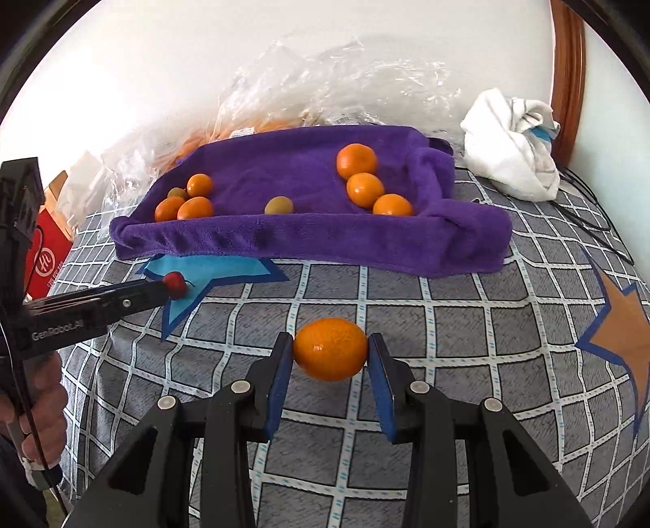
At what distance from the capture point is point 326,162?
0.925 ft

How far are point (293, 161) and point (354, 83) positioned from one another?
183 millimetres

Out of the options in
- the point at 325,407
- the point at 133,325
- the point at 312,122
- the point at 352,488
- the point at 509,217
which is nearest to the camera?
the point at 352,488

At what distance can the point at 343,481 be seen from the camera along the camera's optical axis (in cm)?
9.3

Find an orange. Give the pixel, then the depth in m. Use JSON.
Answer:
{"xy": [330, 354], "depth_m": 0.105}

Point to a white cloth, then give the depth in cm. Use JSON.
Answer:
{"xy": [512, 146], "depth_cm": 18.4}

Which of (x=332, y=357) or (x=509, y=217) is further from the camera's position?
(x=509, y=217)

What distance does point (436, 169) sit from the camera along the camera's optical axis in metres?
0.202

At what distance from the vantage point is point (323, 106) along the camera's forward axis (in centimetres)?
33.0

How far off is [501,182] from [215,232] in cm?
29.3

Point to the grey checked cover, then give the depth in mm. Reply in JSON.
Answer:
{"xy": [447, 325], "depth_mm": 141}

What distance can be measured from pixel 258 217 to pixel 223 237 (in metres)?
0.039

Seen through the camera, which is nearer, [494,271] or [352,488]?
[352,488]

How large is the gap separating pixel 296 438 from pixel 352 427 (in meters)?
0.030

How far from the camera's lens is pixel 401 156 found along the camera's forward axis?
0.274 meters

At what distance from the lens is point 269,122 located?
1.142 feet

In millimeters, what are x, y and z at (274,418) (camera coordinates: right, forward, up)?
(-18, 71, -46)

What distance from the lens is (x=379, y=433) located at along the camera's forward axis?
11.0 centimetres

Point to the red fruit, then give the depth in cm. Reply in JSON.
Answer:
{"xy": [176, 284], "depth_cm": 17.5}

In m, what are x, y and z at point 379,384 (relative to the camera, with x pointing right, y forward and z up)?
(0.019, 0.088, -0.041)

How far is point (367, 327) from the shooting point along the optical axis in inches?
5.78
